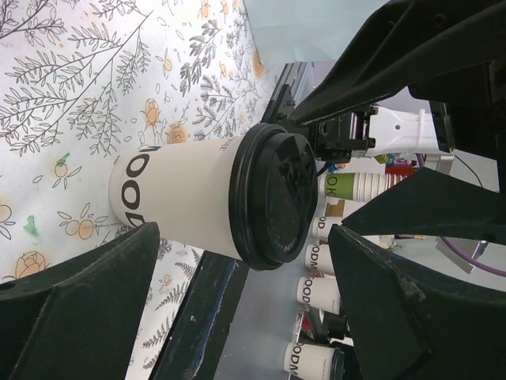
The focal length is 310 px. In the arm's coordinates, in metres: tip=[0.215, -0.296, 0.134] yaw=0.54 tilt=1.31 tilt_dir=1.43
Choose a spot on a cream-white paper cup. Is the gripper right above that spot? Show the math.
Cream-white paper cup: at (178, 207)
Spot straight below the gripper: (77, 218)
Gap right in the picture ≈ 0.015 m
Gap up in the picture ≈ 0.008 m
Picture right, in the arm's axes = (cos(yaw), sin(yaw)) = (cos(0.54), sin(0.54)) = (0.858, 0.514)
Picture up, in the arm's axes = (-sin(yaw), cos(yaw)) = (-0.514, 0.858)
Move = gap right × picture right + gap up × picture up = 0.015 × (0.858, 0.514) + 0.008 × (-0.514, 0.858) = (0.009, 0.015) m
New position = tip + move = (0.215, -0.296) + (0.009, 0.015) = (0.224, -0.281) m
Length of the move = √(0.009² + 0.015²) = 0.017 m
Lined up (within 0.02 m)? 0.017 < 0.02, so yes
